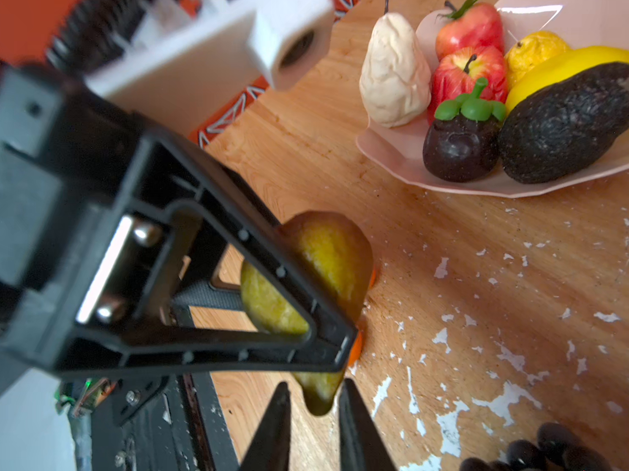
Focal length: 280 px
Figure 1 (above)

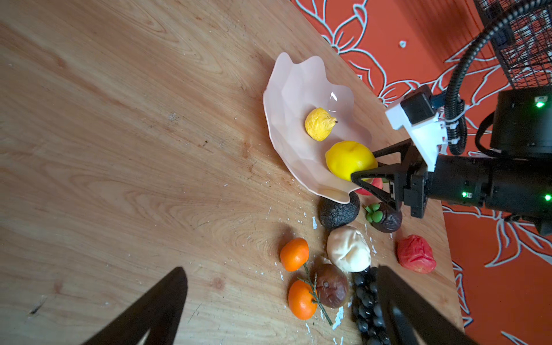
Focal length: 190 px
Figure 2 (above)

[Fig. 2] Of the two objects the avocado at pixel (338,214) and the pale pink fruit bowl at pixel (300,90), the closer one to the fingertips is the avocado.
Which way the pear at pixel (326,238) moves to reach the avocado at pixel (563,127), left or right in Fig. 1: right.
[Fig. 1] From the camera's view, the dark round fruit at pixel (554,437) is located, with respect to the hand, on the right.
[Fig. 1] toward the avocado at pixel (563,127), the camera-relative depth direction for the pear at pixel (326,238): farther
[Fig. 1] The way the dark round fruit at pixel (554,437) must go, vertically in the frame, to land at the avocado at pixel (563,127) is up.
